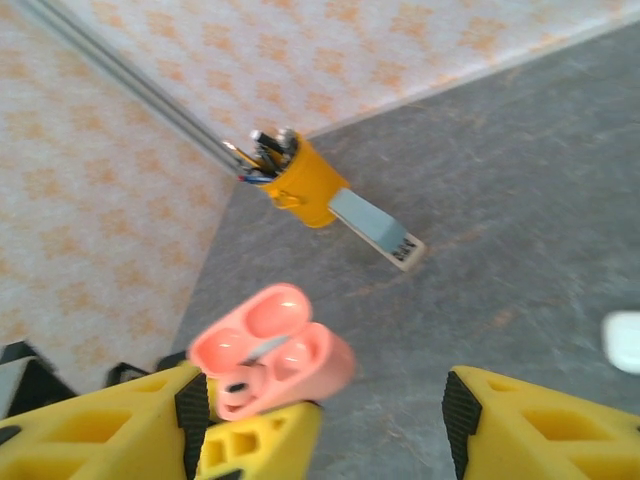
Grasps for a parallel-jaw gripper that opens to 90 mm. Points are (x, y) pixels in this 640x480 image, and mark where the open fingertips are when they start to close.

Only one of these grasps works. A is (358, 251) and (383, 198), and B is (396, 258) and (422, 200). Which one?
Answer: A

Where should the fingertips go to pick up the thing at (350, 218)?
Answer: [[355, 239], [383, 206]]

